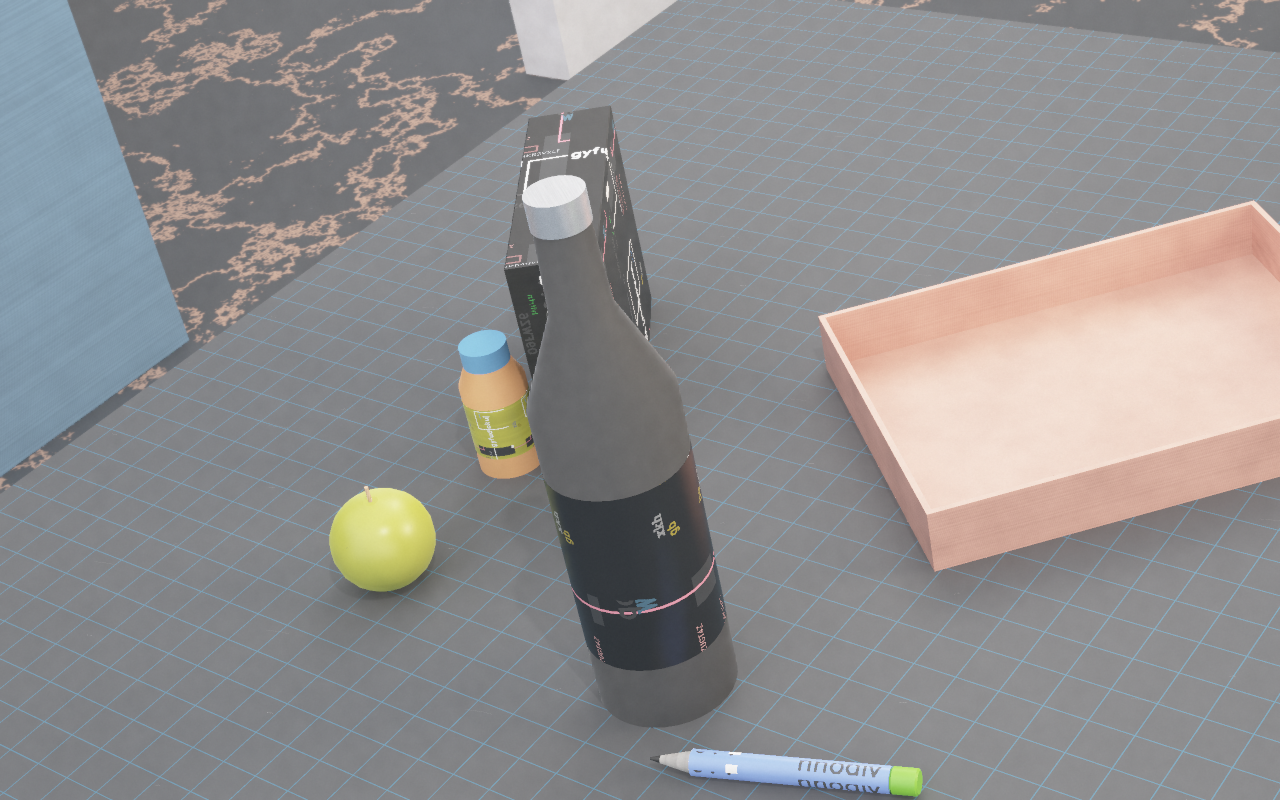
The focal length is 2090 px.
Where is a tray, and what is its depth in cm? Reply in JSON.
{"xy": [1071, 384], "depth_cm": 127.6}
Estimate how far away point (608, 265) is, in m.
1.257
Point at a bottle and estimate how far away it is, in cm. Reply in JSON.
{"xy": [496, 405], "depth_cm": 127.9}
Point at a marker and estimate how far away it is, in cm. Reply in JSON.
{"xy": [796, 771], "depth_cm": 103.3}
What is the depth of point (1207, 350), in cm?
128.0
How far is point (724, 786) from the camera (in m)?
1.051
